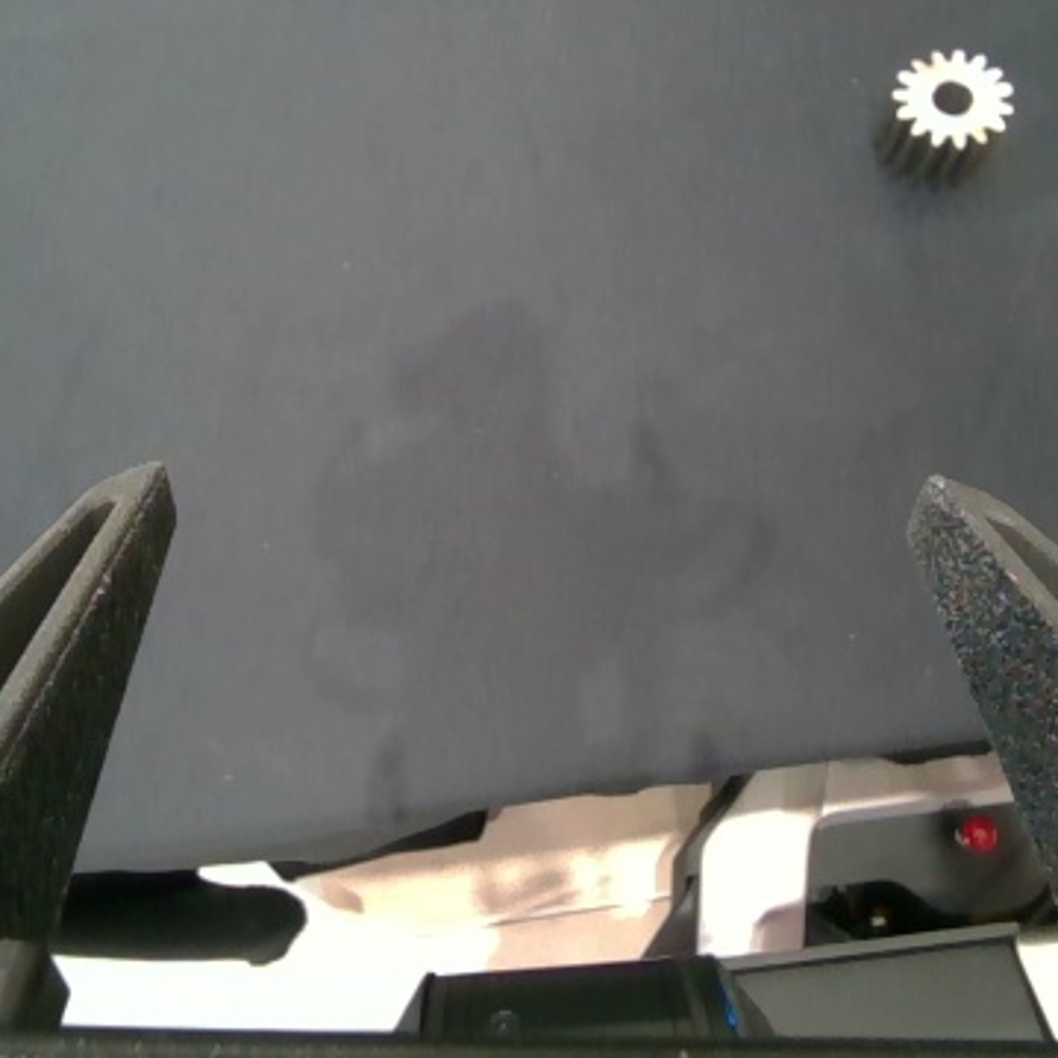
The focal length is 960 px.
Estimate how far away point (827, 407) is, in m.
0.352
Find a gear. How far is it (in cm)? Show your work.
Location: (944, 127)
Edge pixels: (895, 99), (997, 135)
Size in the image = √((997 - 895)² + (135 - 99)²) = 108 px
True size ≈ 3.9 cm
Depth = focal length · true size / size in the image = 960 · 3.9 / 108 = 34.7 cm
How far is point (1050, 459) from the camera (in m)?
0.342
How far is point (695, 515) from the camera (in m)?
0.346
